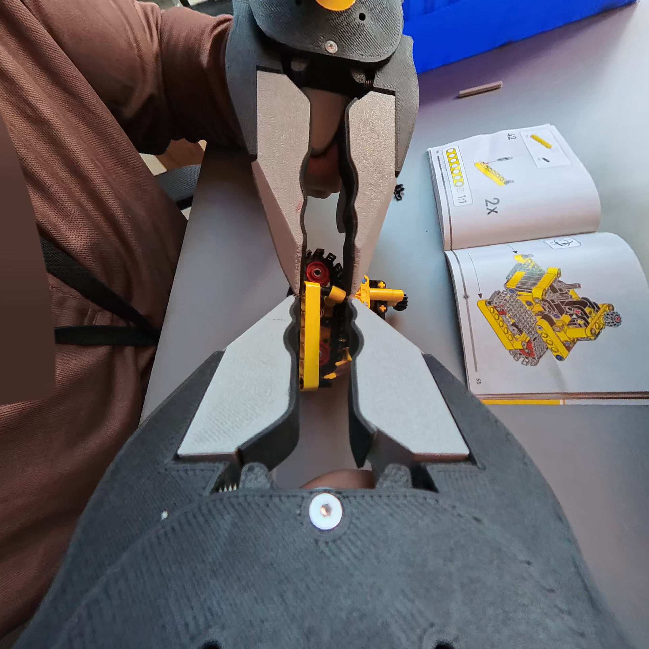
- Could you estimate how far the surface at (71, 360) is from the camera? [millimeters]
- 198 mm
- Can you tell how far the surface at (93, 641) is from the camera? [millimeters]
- 36 mm
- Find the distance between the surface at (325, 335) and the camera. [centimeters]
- 15 cm
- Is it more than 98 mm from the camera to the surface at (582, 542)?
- Yes
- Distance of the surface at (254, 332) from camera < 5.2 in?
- Yes
